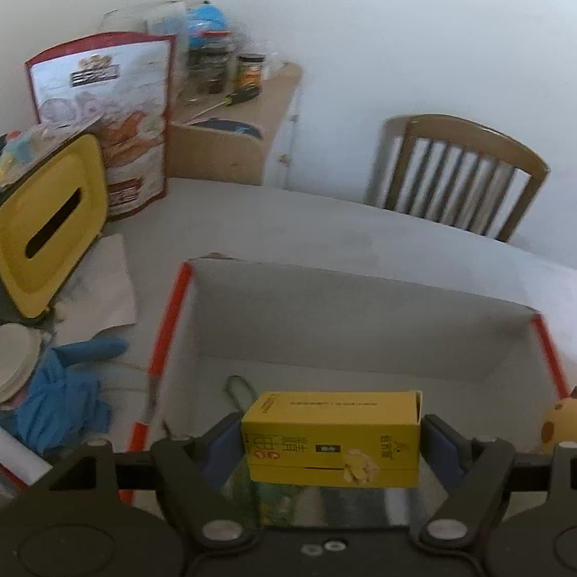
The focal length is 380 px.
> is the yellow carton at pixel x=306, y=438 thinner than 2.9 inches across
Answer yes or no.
yes
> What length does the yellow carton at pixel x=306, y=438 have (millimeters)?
~63 millimeters
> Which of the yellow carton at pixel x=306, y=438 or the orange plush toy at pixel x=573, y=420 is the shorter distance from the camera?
the yellow carton
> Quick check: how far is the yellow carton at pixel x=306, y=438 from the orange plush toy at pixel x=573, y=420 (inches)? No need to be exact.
~5 inches
